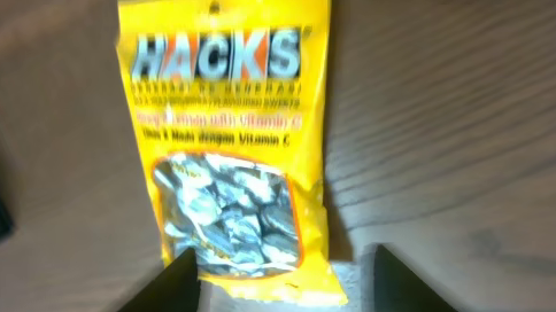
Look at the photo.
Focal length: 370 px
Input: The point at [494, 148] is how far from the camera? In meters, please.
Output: The z-distance from the camera to the point at [494, 148] is 0.170 meters.
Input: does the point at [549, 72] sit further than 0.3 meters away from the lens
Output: no
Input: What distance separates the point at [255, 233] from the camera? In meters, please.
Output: In camera coordinates, the point at [255, 233] has a depth of 0.189 meters.
